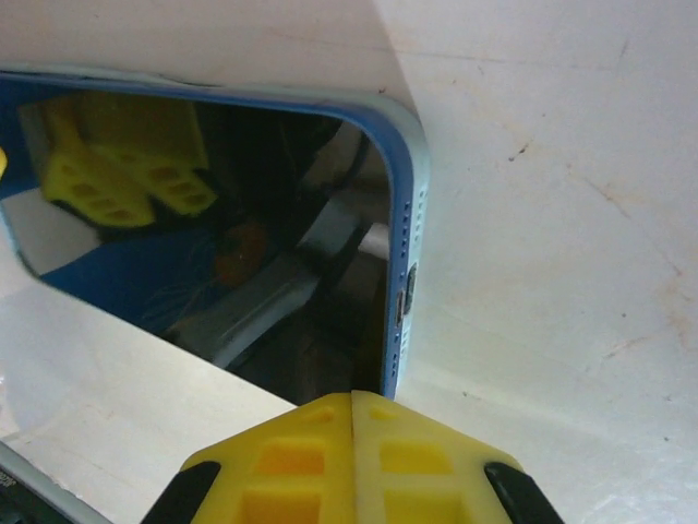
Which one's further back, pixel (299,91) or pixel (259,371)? pixel (259,371)
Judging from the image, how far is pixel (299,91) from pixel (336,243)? approx. 1.3 inches
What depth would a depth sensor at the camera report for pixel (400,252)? approx. 3.1 inches
